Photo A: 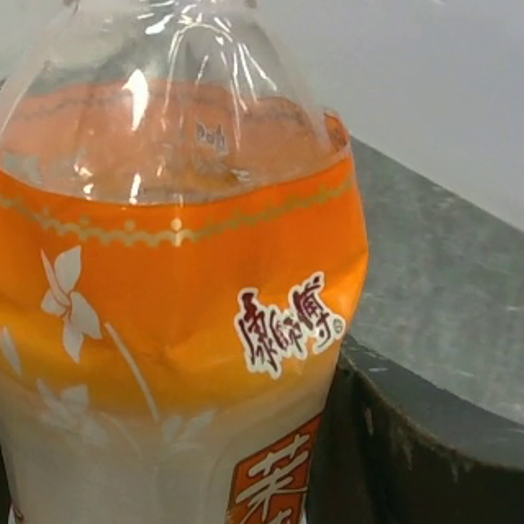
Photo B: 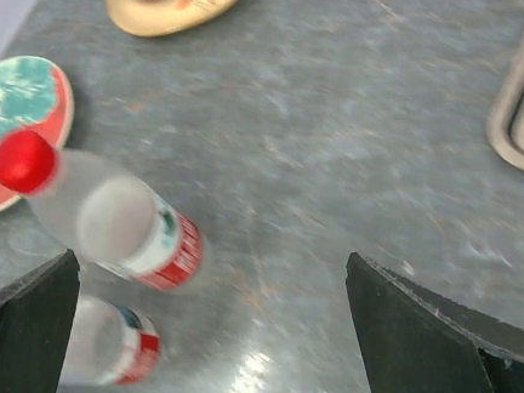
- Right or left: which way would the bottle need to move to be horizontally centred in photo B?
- right
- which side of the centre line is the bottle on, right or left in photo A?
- left
